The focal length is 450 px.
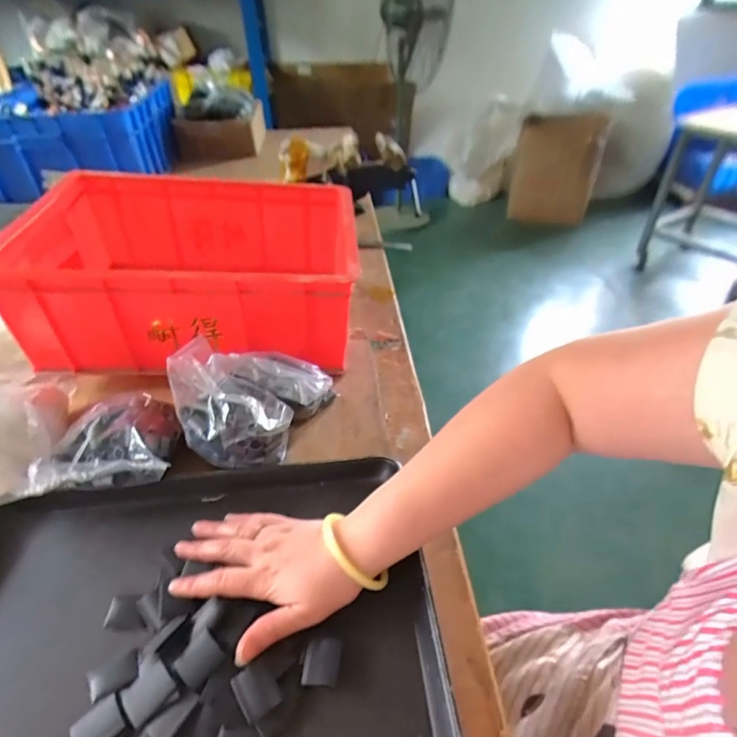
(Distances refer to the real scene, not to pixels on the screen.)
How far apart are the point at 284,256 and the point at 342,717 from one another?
2.217 feet

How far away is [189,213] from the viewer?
718 millimetres

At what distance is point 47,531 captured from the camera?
41.5 cm

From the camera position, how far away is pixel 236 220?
73.3cm

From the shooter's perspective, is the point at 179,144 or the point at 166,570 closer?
the point at 166,570

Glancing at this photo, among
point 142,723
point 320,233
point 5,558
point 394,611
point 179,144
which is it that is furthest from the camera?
point 179,144

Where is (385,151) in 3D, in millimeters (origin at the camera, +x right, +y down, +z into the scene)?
(40, -479, 1050)

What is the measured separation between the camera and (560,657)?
1.324 ft

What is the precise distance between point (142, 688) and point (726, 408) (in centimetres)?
40.7

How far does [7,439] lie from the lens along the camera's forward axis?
0.449 m

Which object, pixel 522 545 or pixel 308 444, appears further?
pixel 522 545

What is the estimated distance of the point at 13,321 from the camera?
51.3 cm

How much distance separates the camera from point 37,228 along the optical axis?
578mm

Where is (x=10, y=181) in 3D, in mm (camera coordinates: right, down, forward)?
(-851, -438, 1140)

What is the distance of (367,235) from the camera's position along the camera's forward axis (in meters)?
0.979

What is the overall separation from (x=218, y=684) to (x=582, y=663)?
305 millimetres

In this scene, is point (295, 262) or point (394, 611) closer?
point (394, 611)

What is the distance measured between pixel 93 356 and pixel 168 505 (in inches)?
9.14

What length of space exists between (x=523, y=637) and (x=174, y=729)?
32.0cm

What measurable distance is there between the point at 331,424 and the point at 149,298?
0.798 feet

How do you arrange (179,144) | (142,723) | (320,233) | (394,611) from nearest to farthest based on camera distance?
(142,723) → (394,611) → (320,233) → (179,144)

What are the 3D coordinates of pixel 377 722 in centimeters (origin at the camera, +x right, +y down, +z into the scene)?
(0.6, 24.1, 29.0)

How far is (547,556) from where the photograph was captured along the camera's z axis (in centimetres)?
112.1
